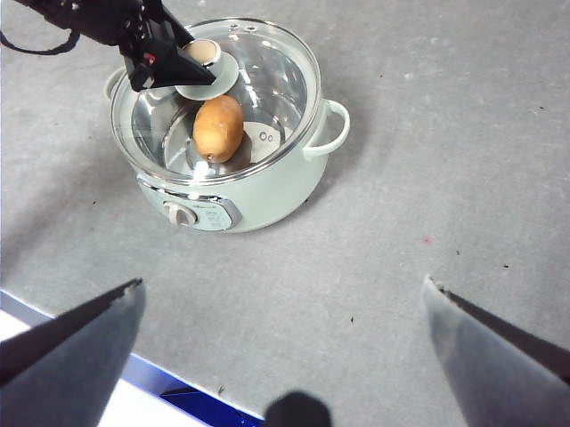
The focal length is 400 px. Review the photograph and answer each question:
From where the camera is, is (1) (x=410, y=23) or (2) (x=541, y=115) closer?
(2) (x=541, y=115)

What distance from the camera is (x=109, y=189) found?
1.881 ft

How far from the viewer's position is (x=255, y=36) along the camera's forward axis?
0.475 meters

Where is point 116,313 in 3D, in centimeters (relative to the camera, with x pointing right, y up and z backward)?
(-4.6, -2.7, -10.6)

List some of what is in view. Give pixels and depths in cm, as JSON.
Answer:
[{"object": "grey table", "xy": [427, 160], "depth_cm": 53.7}, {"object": "potato", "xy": [218, 129], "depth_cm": 46.5}]

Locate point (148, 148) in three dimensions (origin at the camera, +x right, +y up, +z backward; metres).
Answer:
(-0.164, 0.073, -0.459)

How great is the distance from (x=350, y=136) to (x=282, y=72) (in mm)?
139

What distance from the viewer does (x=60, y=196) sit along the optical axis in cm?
57.8

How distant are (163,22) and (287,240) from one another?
278mm

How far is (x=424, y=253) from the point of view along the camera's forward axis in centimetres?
48.1

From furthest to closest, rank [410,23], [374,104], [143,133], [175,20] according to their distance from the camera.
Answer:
1. [410,23]
2. [374,104]
3. [143,133]
4. [175,20]

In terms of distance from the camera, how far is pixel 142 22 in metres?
0.388

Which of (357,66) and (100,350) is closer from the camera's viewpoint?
(100,350)

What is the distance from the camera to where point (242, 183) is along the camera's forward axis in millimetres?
403

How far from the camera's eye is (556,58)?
0.587 meters

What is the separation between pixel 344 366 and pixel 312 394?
0.044 metres

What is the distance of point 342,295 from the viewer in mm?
470

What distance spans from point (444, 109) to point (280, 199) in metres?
0.288
